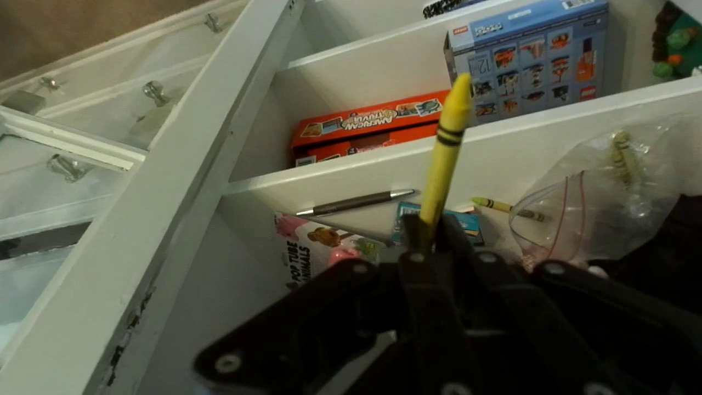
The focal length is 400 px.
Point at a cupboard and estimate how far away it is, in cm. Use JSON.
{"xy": [165, 192], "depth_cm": 36.7}
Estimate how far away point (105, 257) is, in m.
0.309
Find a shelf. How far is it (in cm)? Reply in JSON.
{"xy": [284, 197], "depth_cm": 44.9}
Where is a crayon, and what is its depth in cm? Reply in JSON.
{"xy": [443, 156], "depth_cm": 13.9}
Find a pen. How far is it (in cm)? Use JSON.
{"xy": [357, 203], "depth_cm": 43.7}
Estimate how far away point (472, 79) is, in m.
0.573
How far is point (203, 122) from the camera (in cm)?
44.6
